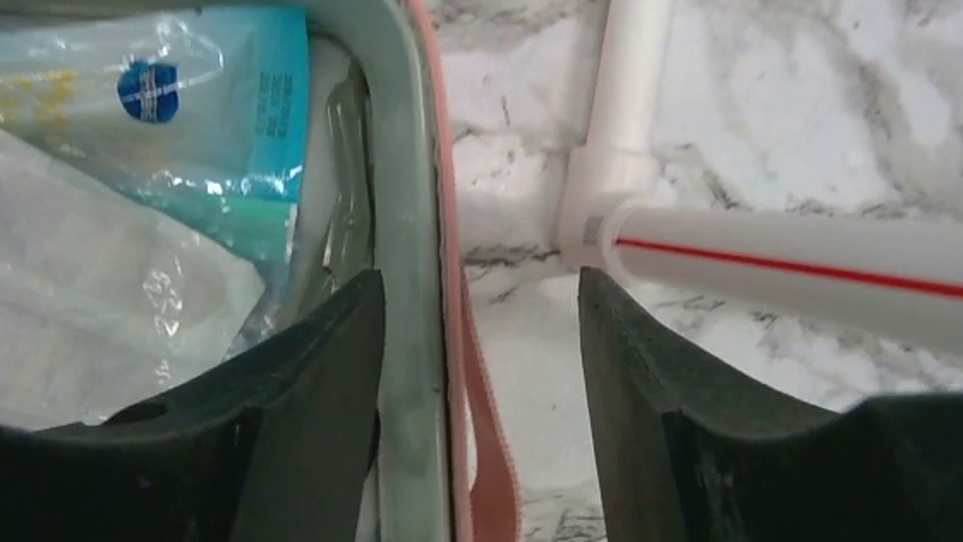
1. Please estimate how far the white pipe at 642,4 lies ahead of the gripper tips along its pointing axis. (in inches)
5.3 in
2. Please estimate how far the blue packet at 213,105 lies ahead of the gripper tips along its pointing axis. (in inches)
2.6 in
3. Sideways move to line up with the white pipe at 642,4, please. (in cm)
right: 5.7 cm
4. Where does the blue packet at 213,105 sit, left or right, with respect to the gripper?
left
